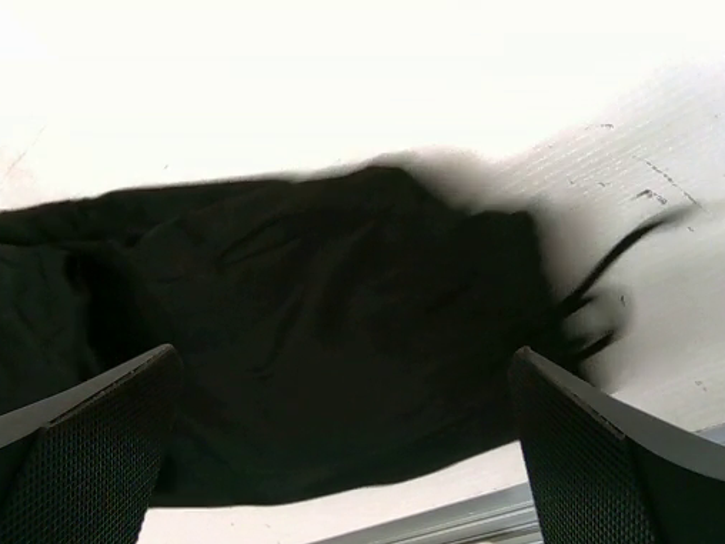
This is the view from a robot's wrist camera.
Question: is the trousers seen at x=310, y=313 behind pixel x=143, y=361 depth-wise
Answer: Yes.

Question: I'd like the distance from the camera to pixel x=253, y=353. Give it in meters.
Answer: 0.371 meters or so.

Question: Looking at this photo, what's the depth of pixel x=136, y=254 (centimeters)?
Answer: 39.2 centimeters.

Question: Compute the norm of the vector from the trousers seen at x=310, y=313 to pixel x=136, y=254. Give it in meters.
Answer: They're about 0.140 meters apart.

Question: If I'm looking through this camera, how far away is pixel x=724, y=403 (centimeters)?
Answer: I'd say 28.5 centimeters.

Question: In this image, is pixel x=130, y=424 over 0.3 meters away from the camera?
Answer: No.

